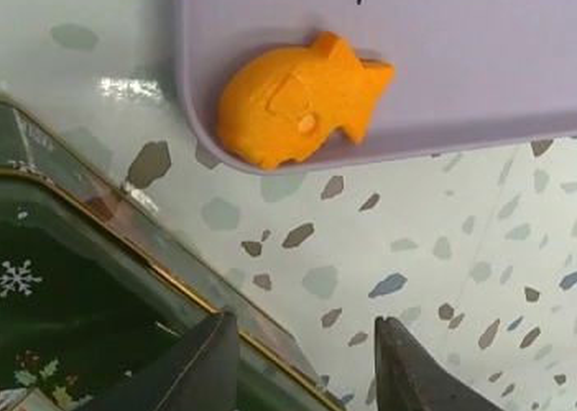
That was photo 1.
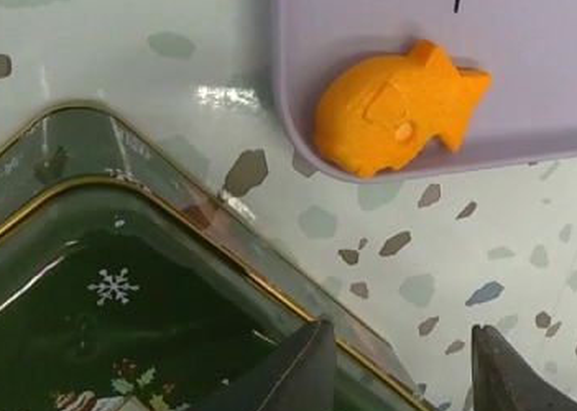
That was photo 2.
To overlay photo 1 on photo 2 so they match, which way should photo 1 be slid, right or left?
right
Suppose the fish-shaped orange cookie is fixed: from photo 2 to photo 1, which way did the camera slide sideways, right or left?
right
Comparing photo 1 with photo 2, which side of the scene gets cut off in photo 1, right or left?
left
